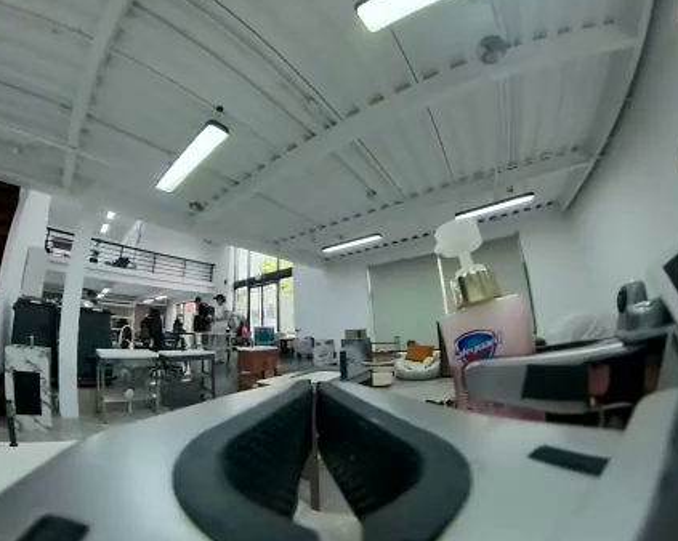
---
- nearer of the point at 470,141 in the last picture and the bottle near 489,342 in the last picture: The bottle near 489,342 in the last picture
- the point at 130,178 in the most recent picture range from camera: 2.28 meters
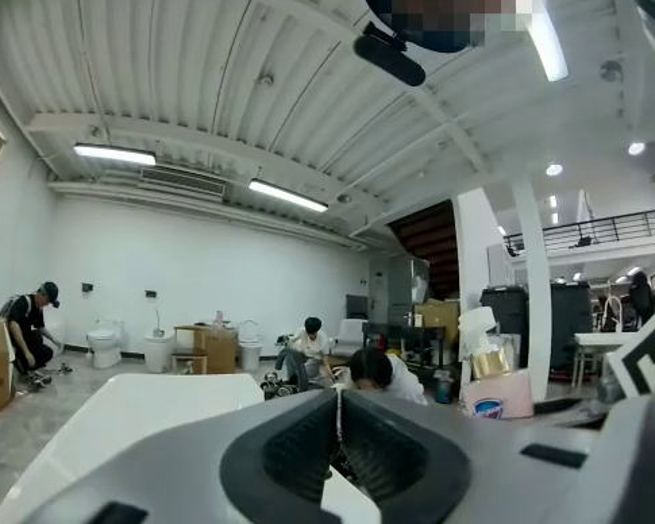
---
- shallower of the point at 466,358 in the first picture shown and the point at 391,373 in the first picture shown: The point at 466,358 in the first picture shown
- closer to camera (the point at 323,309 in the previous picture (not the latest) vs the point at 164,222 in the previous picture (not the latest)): The point at 164,222 in the previous picture (not the latest)
